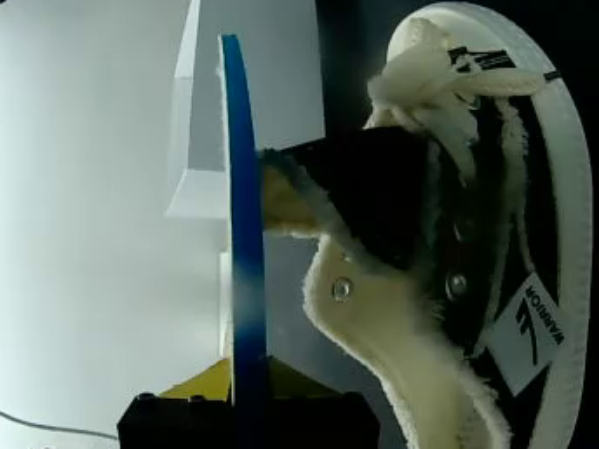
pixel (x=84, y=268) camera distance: 1.281 metres.
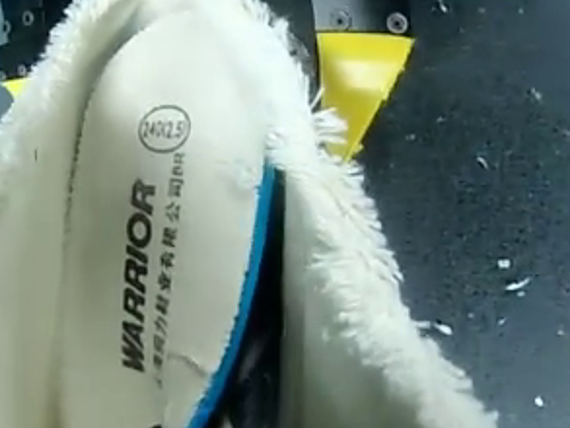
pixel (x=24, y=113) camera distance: 0.080 metres.
